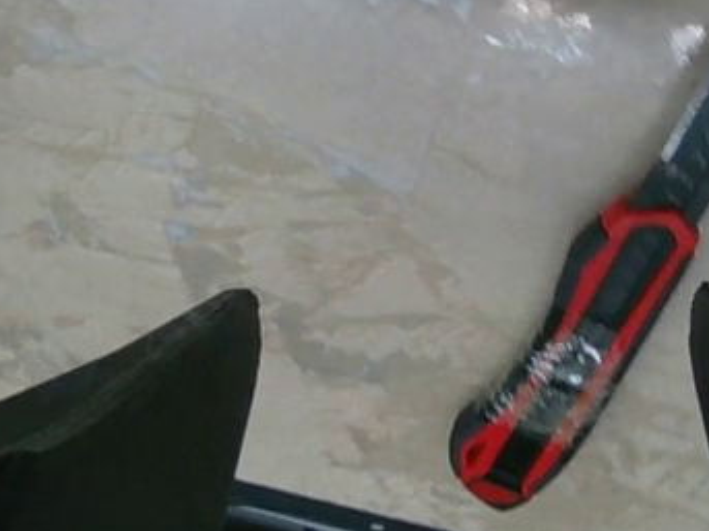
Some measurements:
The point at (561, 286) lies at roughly 24.3 centimetres from the camera.
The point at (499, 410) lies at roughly 27.4 centimetres from the camera.
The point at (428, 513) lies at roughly 34.2 centimetres from the camera.
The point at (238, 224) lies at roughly 28.2 centimetres from the camera.
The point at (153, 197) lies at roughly 28.6 centimetres from the camera.
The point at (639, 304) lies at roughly 23.3 centimetres from the camera.
